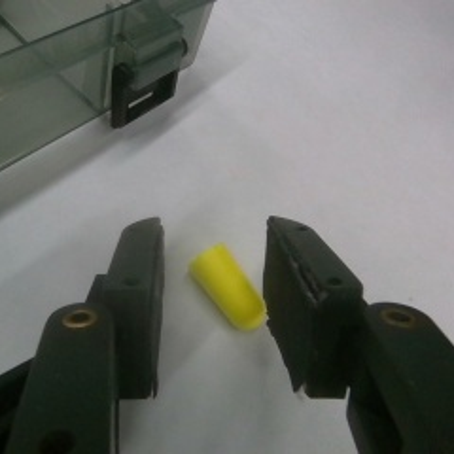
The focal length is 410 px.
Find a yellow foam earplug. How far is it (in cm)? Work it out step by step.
Pixel: (216, 271)
Endpoints: (202, 252), (255, 328)
Size in the image = √((255 - 202)² + (328 - 252)²) = 93 px
True size ≈ 2.5 cm
Distance from the camera = focal length × true size / size in the image = 410 × 2.5 / 93 = 11.0 cm
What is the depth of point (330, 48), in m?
0.195
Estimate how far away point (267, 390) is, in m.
0.112
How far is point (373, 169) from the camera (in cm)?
16.3
